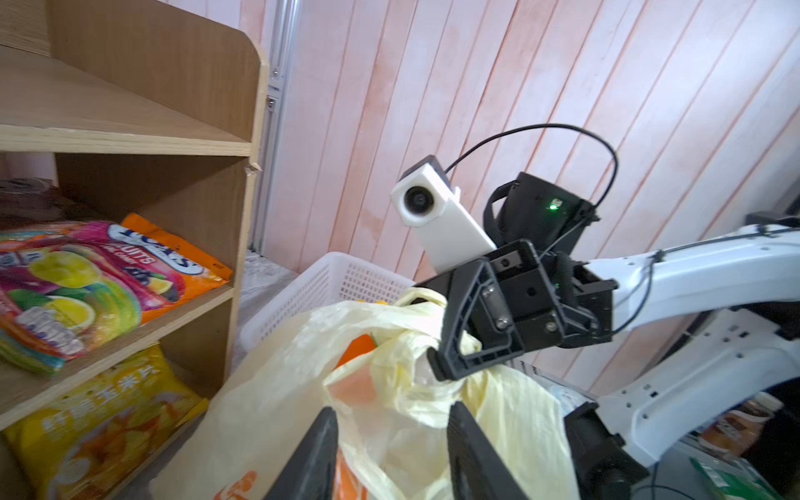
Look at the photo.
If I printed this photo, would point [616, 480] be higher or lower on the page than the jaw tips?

lower

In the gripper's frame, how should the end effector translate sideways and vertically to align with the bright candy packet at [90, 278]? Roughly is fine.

0.23 m left, then 0.02 m down

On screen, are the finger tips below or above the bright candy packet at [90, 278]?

below

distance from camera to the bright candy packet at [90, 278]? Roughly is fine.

0.22 m

